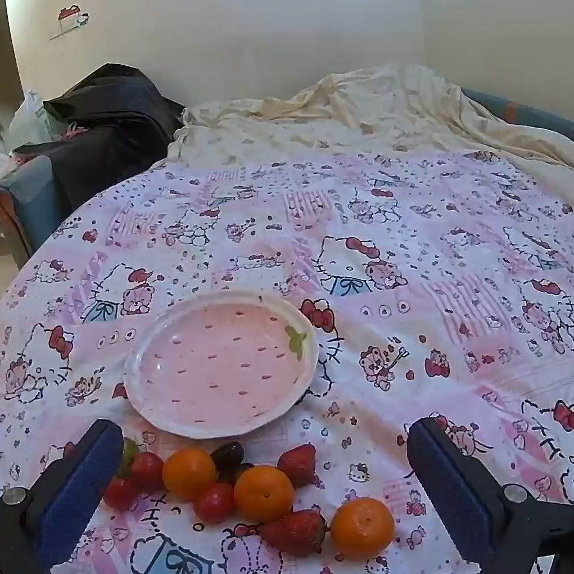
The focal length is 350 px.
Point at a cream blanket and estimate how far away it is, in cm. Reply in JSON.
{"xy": [375, 110], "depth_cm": 115.0}
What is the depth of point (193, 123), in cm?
129.7
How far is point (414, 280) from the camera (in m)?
0.394
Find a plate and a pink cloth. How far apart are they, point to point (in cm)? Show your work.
Plate: pixel (225, 361), depth ~ 36.6 cm
Pink cloth: pixel (459, 295), depth ~ 35.7 cm
Difference in the image plane ~ 27.8 cm
Depth difference = 36.6 - 35.7 = 0.9 cm
Total distance = sqrt(difference in the image plane**2 + depth difference**2) = sqrt(27.8**2 + 0.9**2) = 27.8 cm
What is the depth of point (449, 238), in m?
0.464
